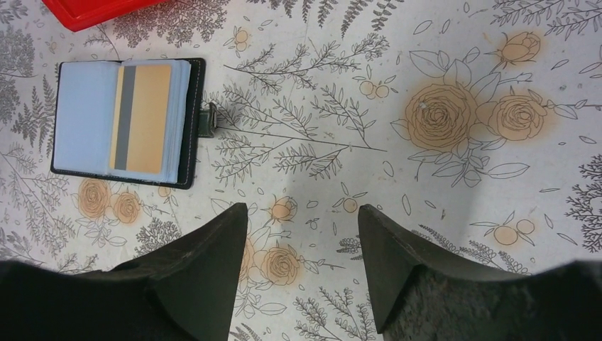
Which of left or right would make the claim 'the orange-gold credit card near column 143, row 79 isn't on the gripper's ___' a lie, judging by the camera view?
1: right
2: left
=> 2
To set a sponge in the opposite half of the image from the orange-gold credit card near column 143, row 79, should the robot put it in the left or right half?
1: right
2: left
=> 1
